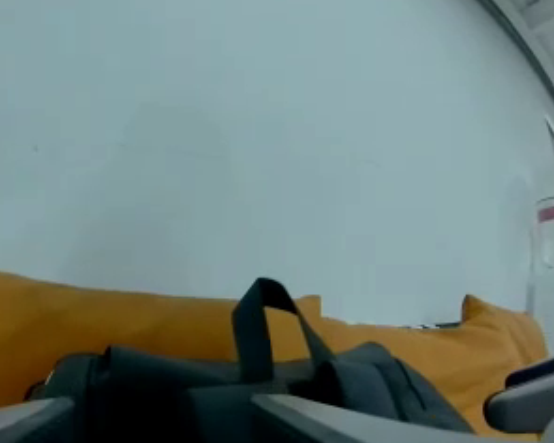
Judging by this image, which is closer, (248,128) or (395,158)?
(248,128)

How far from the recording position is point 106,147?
39.5 cm

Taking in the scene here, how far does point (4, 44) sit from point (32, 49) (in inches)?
2.41

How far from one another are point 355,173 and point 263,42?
1.152 ft

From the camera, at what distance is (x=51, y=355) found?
14.7 cm

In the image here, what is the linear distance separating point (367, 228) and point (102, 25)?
680 mm

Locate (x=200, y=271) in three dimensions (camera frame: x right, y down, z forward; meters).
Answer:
(-0.121, 0.080, 0.442)

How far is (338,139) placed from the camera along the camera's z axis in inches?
26.01

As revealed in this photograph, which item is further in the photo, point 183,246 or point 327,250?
point 327,250

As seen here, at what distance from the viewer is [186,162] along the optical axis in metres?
0.464

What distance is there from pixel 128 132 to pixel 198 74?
18.8cm

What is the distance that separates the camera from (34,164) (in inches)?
12.96

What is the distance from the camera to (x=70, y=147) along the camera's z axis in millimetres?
365

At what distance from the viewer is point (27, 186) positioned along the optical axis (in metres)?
0.318

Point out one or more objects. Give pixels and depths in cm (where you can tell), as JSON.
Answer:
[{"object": "top handle", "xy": [269, 312]}, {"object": "white wall", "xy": [130, 68], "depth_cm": 44.3}]

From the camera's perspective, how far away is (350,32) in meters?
0.798

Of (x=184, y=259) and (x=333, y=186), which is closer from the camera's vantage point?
(x=184, y=259)

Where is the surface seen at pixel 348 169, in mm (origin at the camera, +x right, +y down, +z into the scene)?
(157, -112, 656)
